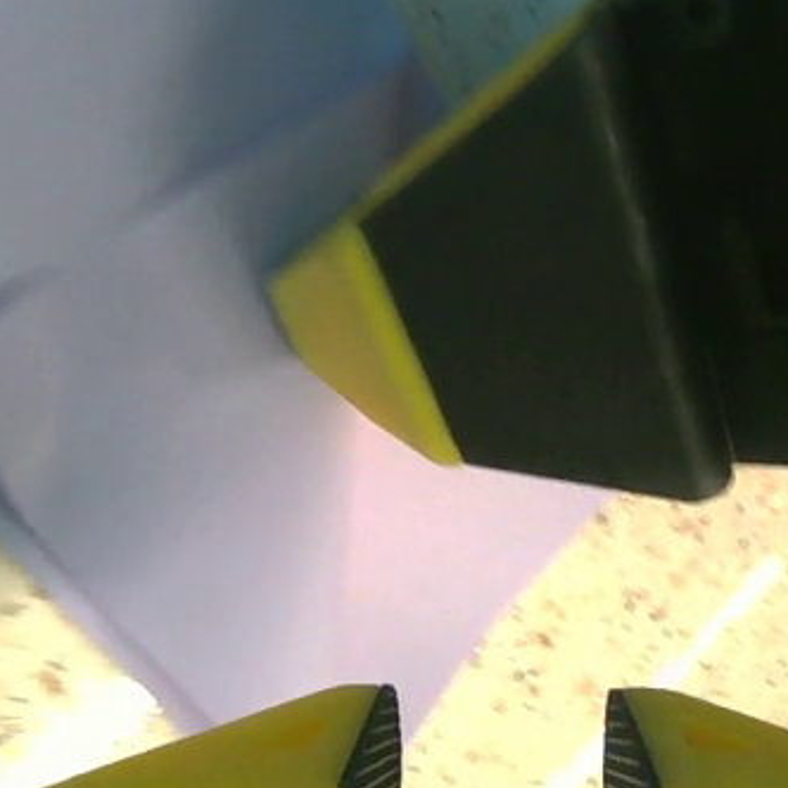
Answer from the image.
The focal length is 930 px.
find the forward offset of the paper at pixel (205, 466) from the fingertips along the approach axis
Approximately 2.1 inches.
